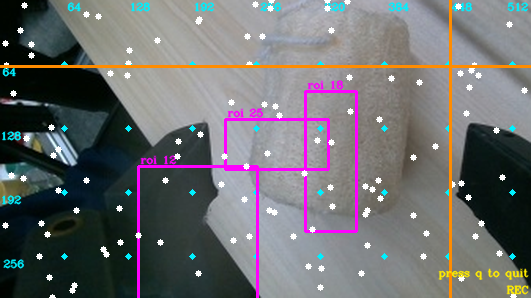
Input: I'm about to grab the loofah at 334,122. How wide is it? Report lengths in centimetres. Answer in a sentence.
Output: That'd be about 5.9 centimetres.
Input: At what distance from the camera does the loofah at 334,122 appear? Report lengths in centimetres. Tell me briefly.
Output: 12.4 centimetres, roughly.
